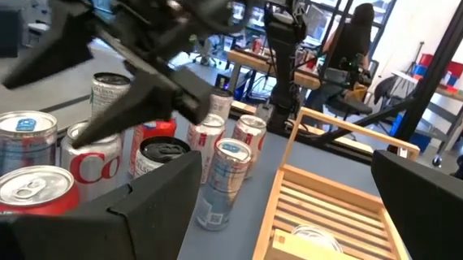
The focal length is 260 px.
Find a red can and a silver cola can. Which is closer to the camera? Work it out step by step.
Red can: at (38, 188), depth ≈ 22.7 cm
Silver cola can: at (231, 158), depth ≈ 35.7 cm
Depths: 22.7 < 35.7
Closer: red can
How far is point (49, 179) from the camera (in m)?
0.241
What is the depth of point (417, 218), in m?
0.079
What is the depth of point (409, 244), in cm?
8.3
